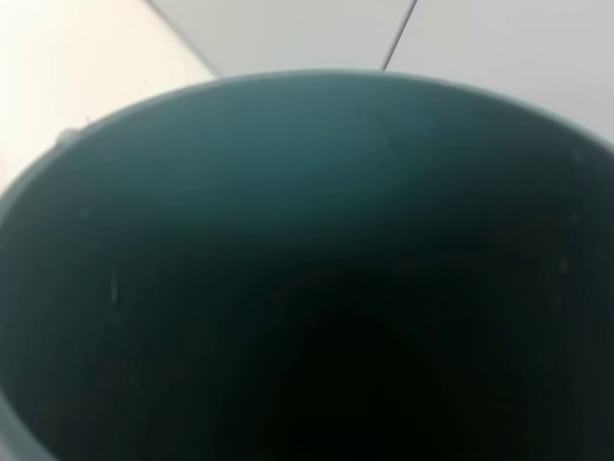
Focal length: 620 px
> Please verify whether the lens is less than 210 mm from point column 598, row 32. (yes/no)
no
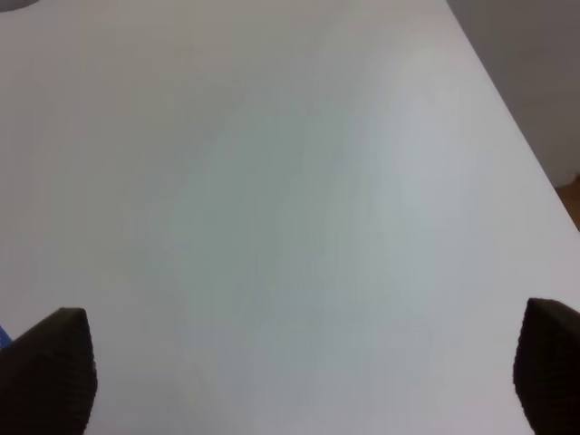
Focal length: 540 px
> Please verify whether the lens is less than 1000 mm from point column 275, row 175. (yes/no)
yes
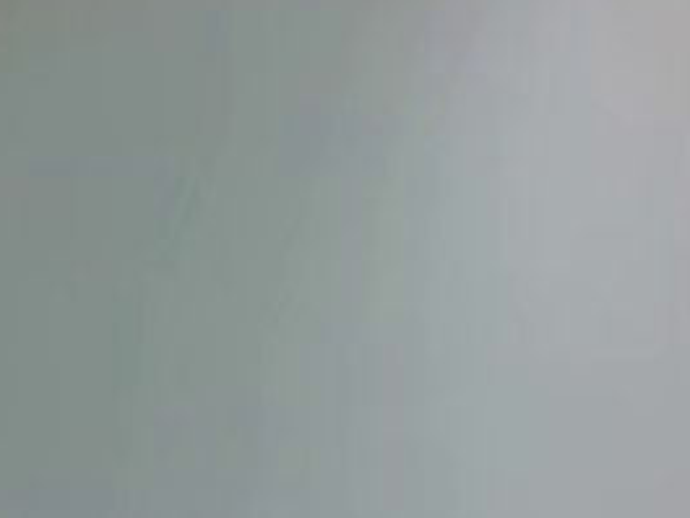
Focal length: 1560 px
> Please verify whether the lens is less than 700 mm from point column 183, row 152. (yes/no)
yes
